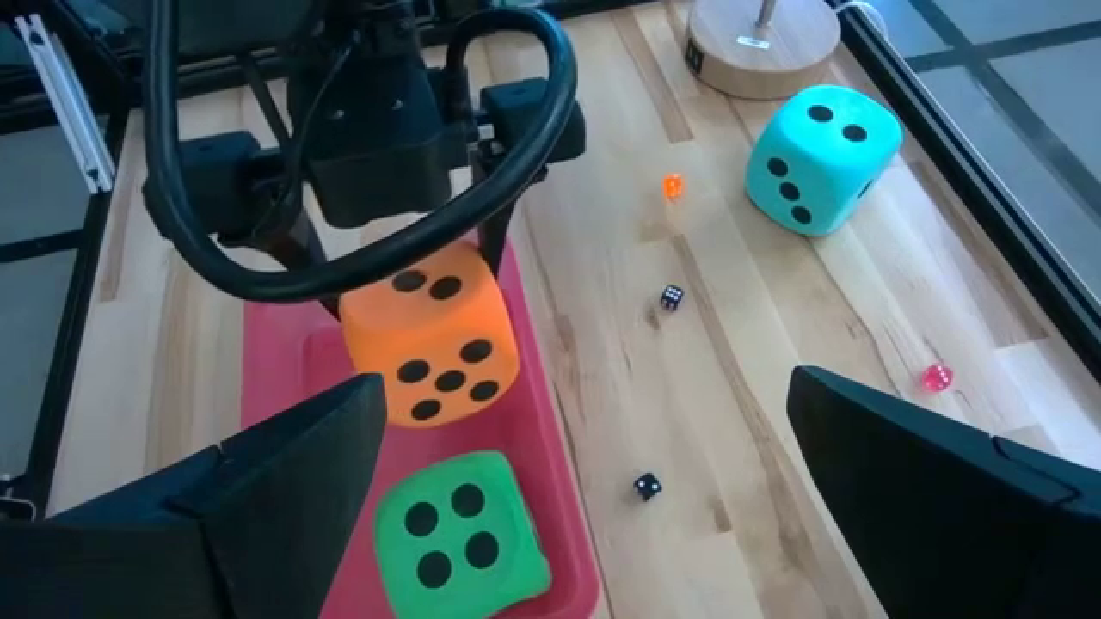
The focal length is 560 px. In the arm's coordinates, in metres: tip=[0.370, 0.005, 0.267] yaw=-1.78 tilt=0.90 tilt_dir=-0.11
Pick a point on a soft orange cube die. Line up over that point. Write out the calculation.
Soft orange cube die: pixel (425, 324)
Going straight down, the gripper lands at: (617, 562)
Offset right in the picture: about -0.085 m
Offset up in the picture: about 0.090 m
Picture right, in the arm's axes = (cos(yaw), sin(yaw)) = (cos(-1.78), sin(-1.78)) = (-0.208, -0.978)
Picture up, in the arm's axes = (-sin(yaw), cos(yaw)) = (0.978, -0.208)
Move = offset right * picture right + offset up * picture up = -0.085 * (-0.208, -0.978) + 0.090 * (0.978, -0.208) = (0.106, 0.064) m
Target = tip + move = (0.370, 0.005) + (0.106, 0.064) = (0.476, 0.069) m
Length of the move = sqrt(0.106^2 + 0.064^2) = 0.124 m
Lined up before the move (within 0.02 m)? 0.124 >= 0.02, so no
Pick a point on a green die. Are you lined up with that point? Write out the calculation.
Green die: pixel (465, 566)
Going straight down, the gripper lands at: (617, 562)
Offset right in the picture: about -0.075 m
Offset up in the picture: about -0.010 m
Picture right, in the arm's axes = (cos(yaw), sin(yaw)) = (cos(-1.78), sin(-1.78)) = (-0.208, -0.978)
Picture up, in the arm's axes = (-sin(yaw), cos(yaw)) = (0.978, -0.208)
Move = offset right * picture right + offset up * picture up = -0.075 * (-0.208, -0.978) + (-0.010) * (0.978, -0.208) = (0.006, 0.075) m
Target = tip + move = (0.370, 0.005) + (0.006, 0.075) = (0.376, 0.080) m
Length of the move = sqrt(0.006^2 + 0.075^2) = 0.075 m
Lined up (within 0.02 m)? 0.075 >= 0.02, so no
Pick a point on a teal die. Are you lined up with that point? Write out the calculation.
Teal die: pixel (831, 138)
Going straight down, the gripper lands at: (617, 562)
Offset right in the picture: about 0.168 m
Offset up in the picture: about 0.264 m
Picture right, in the arm's axes = (cos(yaw), sin(yaw)) = (cos(-1.78), sin(-1.78)) = (-0.208, -0.978)
Picture up, in the arm's axes = (-sin(yaw), cos(yaw)) = (0.978, -0.208)
Move = offset right * picture right + offset up * picture up = 0.168 * (-0.208, -0.978) + 0.264 * (0.978, -0.208) = (0.223, -0.219) m
Target = tip + move = (0.370, 0.005) + (0.223, -0.219) = (0.593, -0.214) m
Length of the move = sqrt(0.223^2 + (-0.219)^2) = 0.313 m
Lined up (within 0.02 m)? 0.313 >= 0.02, so no
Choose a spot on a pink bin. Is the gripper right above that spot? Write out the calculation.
Pink bin: pixel (296, 358)
Going straight down, the gripper lands at: (617, 562)
Offset right in the picture: about -0.231 m
Offset up in the picture: about 0.141 m
Picture right, in the arm's axes = (cos(yaw), sin(yaw)) = (cos(-1.78), sin(-1.78)) = (-0.208, -0.978)
Picture up, in the arm's axes = (-sin(yaw), cos(yaw)) = (0.978, -0.208)
Move = offset right * picture right + offset up * picture up = -0.231 * (-0.208, -0.978) + 0.141 * (0.978, -0.208) = (0.186, 0.197) m
Target = tip + move = (0.370, 0.005) + (0.186, 0.197) = (0.556, 0.202) m
Length of the move = sqrt(0.186^2 + 0.197^2) = 0.271 m
Lined up (within 0.02 m)? 0.271 >= 0.02, so no
